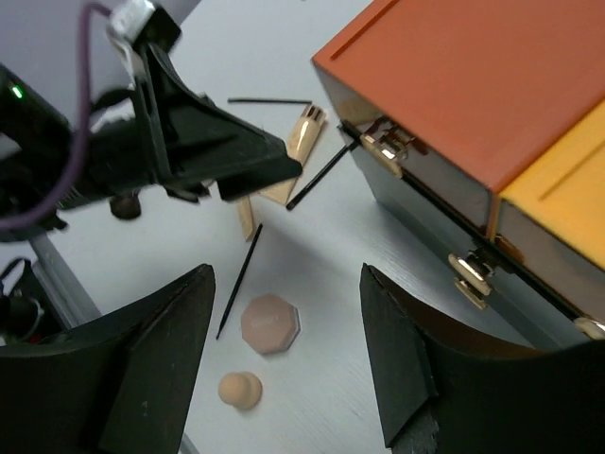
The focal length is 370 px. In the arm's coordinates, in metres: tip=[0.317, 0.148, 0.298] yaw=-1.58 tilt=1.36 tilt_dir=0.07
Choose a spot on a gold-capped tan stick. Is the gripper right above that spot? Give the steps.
Gold-capped tan stick: pixel (303, 136)
Going straight down, the gripper lands at: (392, 361)
Error right in the image: about -0.088 m
Error up in the image: about 0.297 m
Image right, in the arm's axes = (cos(yaw), sin(yaw)) = (cos(-1.58), sin(-1.58)) = (-0.009, -1.000)
Image up, in the arm's axes = (-sin(yaw), cos(yaw)) = (1.000, -0.009)
Move = error right * image right + error up * image up = -0.088 * (-0.009, -1.000) + 0.297 * (1.000, -0.009) = (0.298, 0.085) m
New position = tip + move = (0.317, 0.148) + (0.298, 0.085) = (0.615, 0.233) m
Length of the move = sqrt(0.298^2 + 0.085^2) = 0.310 m
Lined up (within 0.02 m)? 0.310 >= 0.02, so no
